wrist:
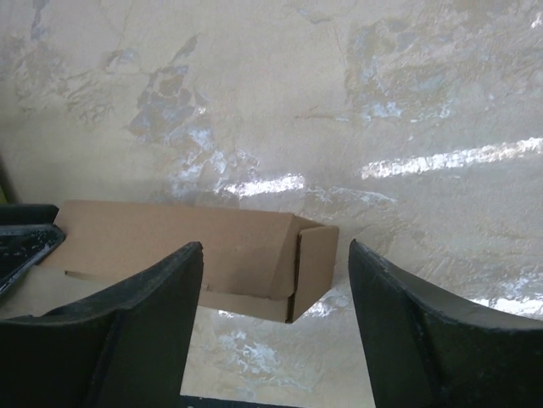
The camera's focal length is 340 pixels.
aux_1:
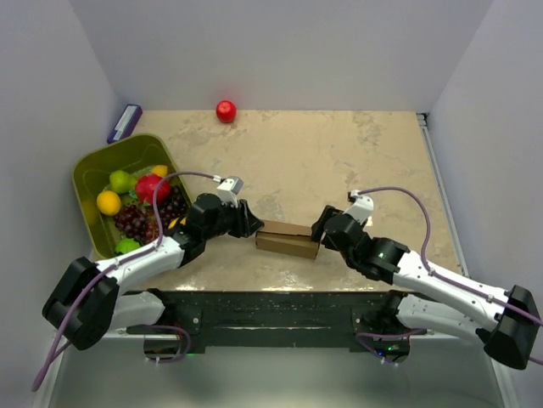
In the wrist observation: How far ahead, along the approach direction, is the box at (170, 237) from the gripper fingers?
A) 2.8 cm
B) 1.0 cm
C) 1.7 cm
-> A
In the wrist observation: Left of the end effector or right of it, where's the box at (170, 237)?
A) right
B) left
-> B
